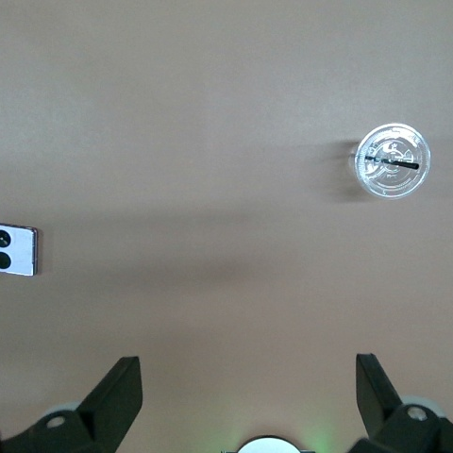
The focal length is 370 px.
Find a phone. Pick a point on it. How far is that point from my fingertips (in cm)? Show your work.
Where the fingertips would meet: pixel (249, 360), depth ≈ 16.4 cm
Phone: pixel (13, 249), depth ≈ 63.8 cm
Ahead = object depth - fingertip depth = 63.8 - 16.4 = 47.4 cm
Right of the fingertips ≈ -44.7 cm
Down from the fingertips ≈ -2.2 cm
Total distance = √(ahead² + right² + down²) = √(47.4² + (-44.7)² + (-2.2)²) = 65.2 cm
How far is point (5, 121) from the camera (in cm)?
61.4
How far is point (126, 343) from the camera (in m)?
0.694
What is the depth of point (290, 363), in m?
0.694
